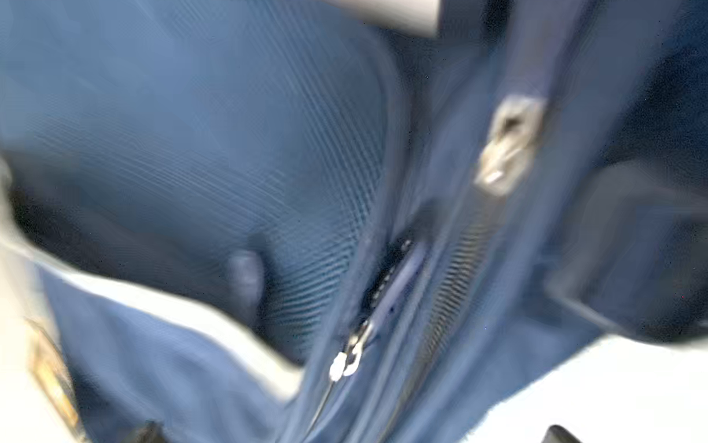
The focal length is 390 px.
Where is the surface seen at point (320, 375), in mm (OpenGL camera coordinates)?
(-12, -50, -136)

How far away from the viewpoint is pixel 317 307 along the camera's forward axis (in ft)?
0.440

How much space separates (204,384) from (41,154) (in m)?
0.139

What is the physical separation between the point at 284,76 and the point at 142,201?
0.303 feet

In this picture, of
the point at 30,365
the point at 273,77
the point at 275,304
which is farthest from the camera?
the point at 30,365

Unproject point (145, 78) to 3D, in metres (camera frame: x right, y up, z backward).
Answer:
(-0.078, 0.050, -0.146)

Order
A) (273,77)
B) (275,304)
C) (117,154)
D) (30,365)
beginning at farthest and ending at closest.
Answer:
(30,365) > (117,154) > (275,304) > (273,77)

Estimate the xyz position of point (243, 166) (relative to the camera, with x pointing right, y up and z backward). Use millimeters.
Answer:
(-38, 18, -134)

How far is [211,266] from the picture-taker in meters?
0.154

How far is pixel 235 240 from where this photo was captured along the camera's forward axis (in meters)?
0.146

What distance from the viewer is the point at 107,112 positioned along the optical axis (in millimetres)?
163

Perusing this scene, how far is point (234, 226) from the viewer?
14.4 centimetres

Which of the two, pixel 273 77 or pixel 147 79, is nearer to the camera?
pixel 273 77

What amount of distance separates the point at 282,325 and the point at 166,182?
71mm

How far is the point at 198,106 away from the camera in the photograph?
0.447 ft

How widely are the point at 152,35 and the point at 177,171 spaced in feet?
0.150

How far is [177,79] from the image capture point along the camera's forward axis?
0.452ft

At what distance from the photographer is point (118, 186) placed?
172mm

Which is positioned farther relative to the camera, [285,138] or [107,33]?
[107,33]

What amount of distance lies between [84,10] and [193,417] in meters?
0.165

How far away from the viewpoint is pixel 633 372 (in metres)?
0.128

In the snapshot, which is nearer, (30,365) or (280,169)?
(280,169)

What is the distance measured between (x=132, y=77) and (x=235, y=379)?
11.6 cm
